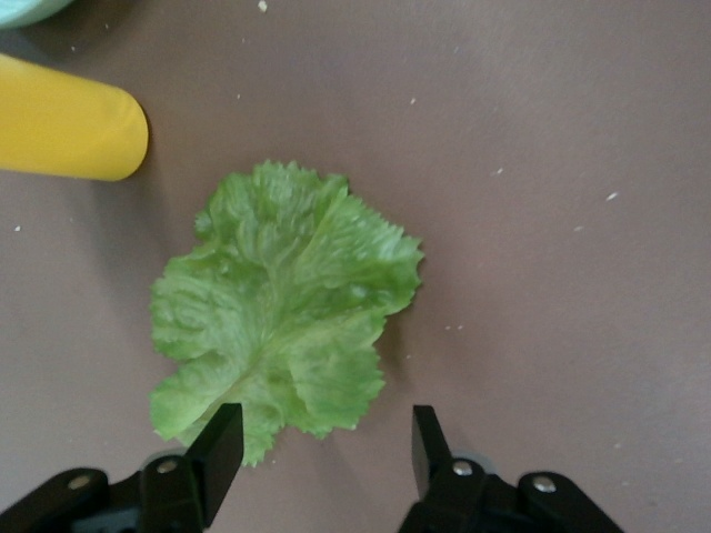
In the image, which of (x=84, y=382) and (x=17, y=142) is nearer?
(x=17, y=142)

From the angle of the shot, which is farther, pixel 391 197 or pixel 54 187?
pixel 54 187

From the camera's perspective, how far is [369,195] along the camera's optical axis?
18.5cm

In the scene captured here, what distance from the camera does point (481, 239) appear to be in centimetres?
17.1

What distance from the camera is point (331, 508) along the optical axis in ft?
0.69

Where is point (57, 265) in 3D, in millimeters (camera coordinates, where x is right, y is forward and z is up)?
(-180, 254, 2)

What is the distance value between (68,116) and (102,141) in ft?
0.06

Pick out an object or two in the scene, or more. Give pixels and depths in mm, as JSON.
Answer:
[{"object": "lettuce leaf", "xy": [283, 305], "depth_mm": 193}]

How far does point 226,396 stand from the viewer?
0.21 m

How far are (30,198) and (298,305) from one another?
0.627 ft

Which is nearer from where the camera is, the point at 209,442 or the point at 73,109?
the point at 209,442

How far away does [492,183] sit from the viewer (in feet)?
0.55

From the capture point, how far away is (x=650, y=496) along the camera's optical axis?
0.527 feet

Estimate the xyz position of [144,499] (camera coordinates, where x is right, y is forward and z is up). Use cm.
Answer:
(-5.0, 10.0, -5.4)

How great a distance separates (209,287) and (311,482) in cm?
10.9

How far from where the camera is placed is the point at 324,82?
185 millimetres

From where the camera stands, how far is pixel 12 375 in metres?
0.28

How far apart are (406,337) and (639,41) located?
0.451ft
